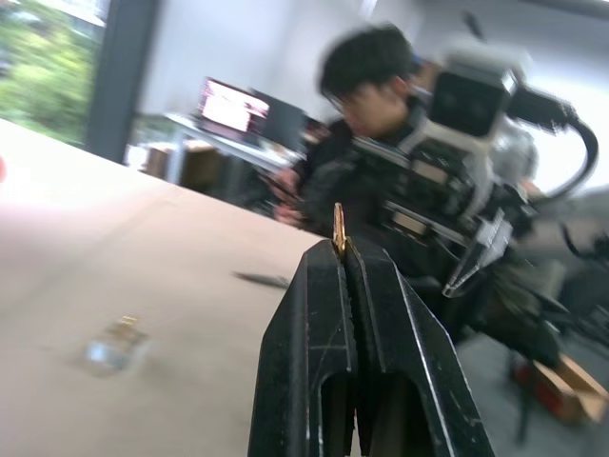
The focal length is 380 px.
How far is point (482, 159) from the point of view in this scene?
23.0 centimetres

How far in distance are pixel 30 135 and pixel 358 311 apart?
83.3 cm

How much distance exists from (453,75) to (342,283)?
0.635 feet

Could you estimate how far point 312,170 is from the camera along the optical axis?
1.016m

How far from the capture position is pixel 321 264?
0.077 meters

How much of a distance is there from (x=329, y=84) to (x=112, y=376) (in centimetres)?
78.2

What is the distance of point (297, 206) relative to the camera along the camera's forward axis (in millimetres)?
949

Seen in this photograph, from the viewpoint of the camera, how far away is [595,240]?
0.299m

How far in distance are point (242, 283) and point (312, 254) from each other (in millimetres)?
395

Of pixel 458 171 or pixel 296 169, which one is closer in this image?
pixel 458 171

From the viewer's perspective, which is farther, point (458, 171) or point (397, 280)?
point (458, 171)

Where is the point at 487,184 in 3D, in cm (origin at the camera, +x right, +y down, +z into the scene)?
(11.7, -2.8, 24.0)

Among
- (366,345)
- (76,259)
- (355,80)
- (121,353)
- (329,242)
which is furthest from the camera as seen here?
(355,80)

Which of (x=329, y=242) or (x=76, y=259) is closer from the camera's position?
(x=329, y=242)

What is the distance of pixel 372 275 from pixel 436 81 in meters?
0.192

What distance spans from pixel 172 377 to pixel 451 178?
25.5 centimetres

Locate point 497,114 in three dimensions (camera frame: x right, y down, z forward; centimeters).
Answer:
(11.1, -6.6, 21.5)

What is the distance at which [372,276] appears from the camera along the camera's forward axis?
0.238 ft

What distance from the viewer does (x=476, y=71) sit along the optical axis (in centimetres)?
21.4

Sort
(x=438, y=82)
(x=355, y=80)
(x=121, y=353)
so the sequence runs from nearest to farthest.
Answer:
(x=438, y=82), (x=121, y=353), (x=355, y=80)

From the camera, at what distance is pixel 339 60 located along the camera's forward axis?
868 millimetres

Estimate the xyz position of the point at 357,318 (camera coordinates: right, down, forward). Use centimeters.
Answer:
(0.9, 1.6, 6.7)

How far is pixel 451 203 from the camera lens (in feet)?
0.777
